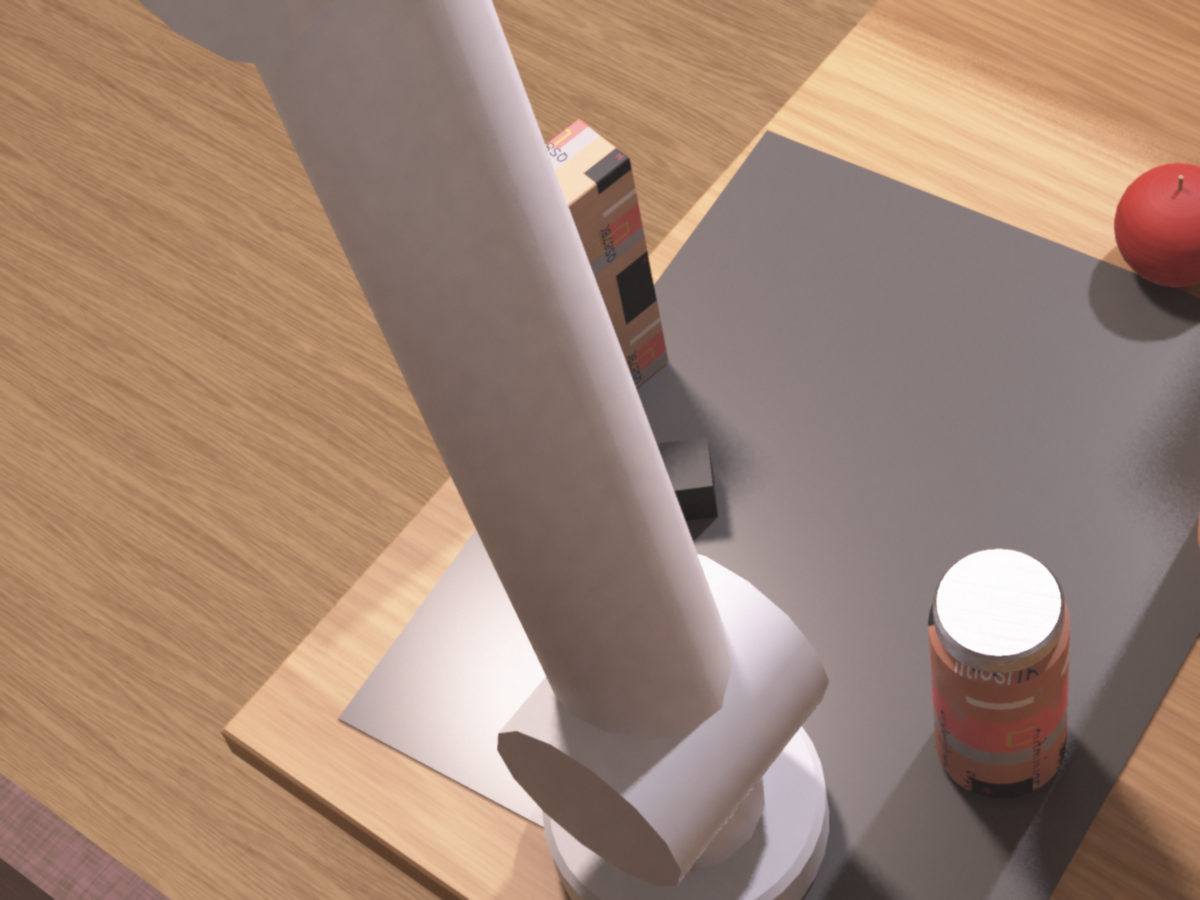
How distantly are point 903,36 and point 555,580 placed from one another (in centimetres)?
63.8

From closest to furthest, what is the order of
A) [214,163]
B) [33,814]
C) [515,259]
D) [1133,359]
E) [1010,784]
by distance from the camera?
1. [33,814]
2. [515,259]
3. [1010,784]
4. [1133,359]
5. [214,163]

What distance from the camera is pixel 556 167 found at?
133.8cm

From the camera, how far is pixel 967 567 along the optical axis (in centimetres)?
121.8

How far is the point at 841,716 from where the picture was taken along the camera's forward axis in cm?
134.5

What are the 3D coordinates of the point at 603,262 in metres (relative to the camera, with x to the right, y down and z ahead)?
(0.002, -0.098, 1.376)

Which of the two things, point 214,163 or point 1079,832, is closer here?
point 1079,832

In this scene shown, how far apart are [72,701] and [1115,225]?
1179 mm

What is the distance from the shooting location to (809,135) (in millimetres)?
1563

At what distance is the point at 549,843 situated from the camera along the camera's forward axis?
1.292 metres

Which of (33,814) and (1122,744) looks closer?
(33,814)

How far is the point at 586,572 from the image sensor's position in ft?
3.505

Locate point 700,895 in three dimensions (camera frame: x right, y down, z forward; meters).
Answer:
(0.048, 0.214, 1.263)

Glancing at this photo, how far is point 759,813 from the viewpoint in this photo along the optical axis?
1.278 metres

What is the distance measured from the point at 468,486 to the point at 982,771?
0.368 m

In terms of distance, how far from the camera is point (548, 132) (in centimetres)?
258.5

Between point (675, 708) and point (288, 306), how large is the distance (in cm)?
141.6
